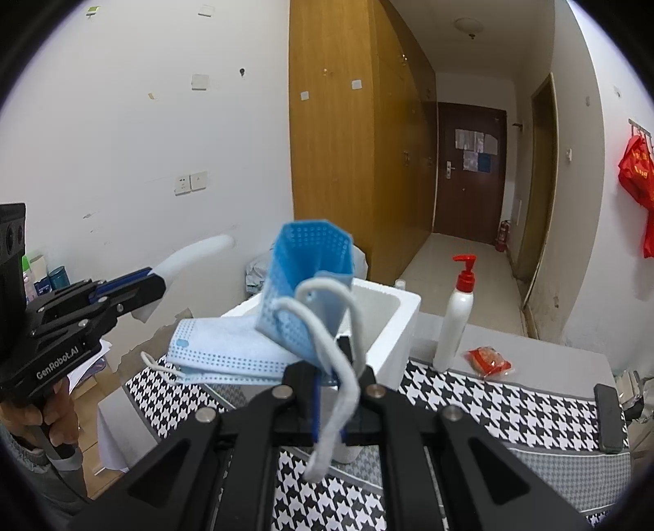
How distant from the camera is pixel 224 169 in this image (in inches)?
44.86

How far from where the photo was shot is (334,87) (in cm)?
117.0

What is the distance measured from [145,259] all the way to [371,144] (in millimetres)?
1282

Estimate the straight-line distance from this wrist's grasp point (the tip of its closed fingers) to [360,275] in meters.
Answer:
1.367

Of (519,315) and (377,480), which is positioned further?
(519,315)

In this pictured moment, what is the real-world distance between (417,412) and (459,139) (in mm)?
3885

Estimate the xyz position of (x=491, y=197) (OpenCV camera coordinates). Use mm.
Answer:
(2366, -1154, 2907)

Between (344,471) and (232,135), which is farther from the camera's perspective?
(232,135)

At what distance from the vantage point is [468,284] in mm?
320

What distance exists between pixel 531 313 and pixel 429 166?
2.082m

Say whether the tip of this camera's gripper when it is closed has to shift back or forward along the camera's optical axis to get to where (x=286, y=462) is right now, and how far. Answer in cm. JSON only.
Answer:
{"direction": "forward", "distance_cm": 12.1}

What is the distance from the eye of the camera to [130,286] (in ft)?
0.418

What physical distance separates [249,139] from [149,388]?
1323 millimetres

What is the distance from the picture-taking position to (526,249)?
204.3 cm

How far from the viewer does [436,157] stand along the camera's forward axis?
3116 millimetres

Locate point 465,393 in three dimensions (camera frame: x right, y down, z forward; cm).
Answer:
(22.0, 18.5, 32.5)

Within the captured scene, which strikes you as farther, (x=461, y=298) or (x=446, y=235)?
(x=446, y=235)

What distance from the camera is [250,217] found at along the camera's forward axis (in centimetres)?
139.1

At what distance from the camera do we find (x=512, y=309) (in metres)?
1.726

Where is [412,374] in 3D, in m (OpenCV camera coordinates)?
(0.142, 0.160, 0.379)

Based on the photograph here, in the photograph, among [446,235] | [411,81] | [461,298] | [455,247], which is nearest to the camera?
[461,298]

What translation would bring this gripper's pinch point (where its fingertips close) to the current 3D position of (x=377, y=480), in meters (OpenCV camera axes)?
(0.059, 0.206, 0.093)

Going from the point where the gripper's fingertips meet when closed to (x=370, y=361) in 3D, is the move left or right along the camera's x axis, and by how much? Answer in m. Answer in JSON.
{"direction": "right", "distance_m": 0.035}

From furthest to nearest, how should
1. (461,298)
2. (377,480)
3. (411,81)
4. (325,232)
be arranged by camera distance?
(411,81)
(461,298)
(377,480)
(325,232)

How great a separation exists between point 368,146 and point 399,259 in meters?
1.161

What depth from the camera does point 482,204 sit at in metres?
3.033
